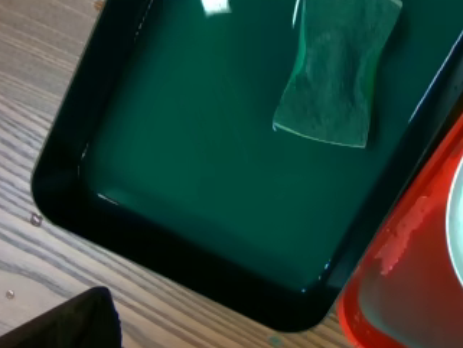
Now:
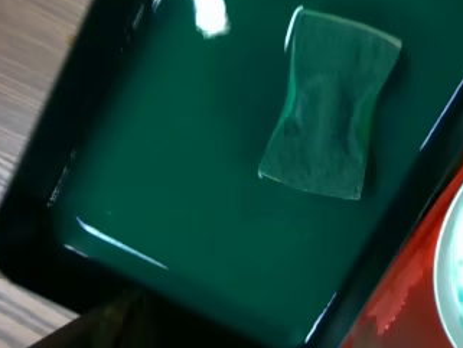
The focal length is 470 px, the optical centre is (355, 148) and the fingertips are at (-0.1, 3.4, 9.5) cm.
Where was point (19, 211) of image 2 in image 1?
[56, 163]
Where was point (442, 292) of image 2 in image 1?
[454, 244]
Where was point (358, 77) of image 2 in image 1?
[363, 33]
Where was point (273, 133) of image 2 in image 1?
[285, 88]
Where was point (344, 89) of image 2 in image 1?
[350, 45]
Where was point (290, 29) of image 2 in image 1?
out of view
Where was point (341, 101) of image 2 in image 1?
[347, 56]
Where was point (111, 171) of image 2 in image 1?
[138, 125]
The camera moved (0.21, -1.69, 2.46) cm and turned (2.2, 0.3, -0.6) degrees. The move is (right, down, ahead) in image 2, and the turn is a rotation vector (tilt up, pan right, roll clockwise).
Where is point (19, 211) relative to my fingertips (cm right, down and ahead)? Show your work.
Match in image 1: (56, 163)
Lens distortion: small
With the camera's turn undone = (56, 163) rotated by (-2.2, -0.3, 0.6) degrees = (52, 178)
Disparity in x = 52 - 19 = 33 px
Pixels from centre = 52 - 355 = -303 px
Depth = (focal length · move right - pixels from centre · move ahead) / disparity = (470 · 0.21 - (-303) · 2.46) / 33 = (98.7 - (-745.38)) / 33 = 844.08 / 33 = 25.6 cm
Right of the camera ≈ -18.5 cm
Down from the camera ≈ 3.5 cm
From the fingertips = (right, down, depth) - fingertips = (-18.5, 3.5, 25.6) - (-0.1, 3.4, 9.5) = (-18.4, 0.1, 16.1) cm
Between the fingers? no
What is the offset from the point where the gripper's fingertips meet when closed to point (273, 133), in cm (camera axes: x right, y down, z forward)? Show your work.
Match in image 1: (285, 88)
Lens distortion: small
With the camera's turn undone = (285, 88) rotated by (-2.2, -0.3, 0.6) degrees = (283, 105)
Disparity in y = 105 - 133 = -28 px
Pixels from centre = 105 - 148 = -43 px
Depth = (focal length · move down - pixels from centre · move ahead) / disparity = (470 · (-1.69) - (-43) · 2.46) / (-28) = (-794.3 - (-105.78)) / (-28) = -688.52 / (-28) = 24.6 cm
Right of the camera = (x - centre x) · depth / focal length = (273 - 355) · 24.6 / 470 = -4.3 cm
Down from the camera = (y - centre y) · depth / focal length = (133 - 148) · 24.6 / 470 = -0.8 cm
From the fingertips = (right, down, depth) - fingertips = (-4.3, -0.8, 24.6) - (-0.1, 3.4, 9.5) = (-4.2, -4.2, 15.1) cm
Between the fingers? no
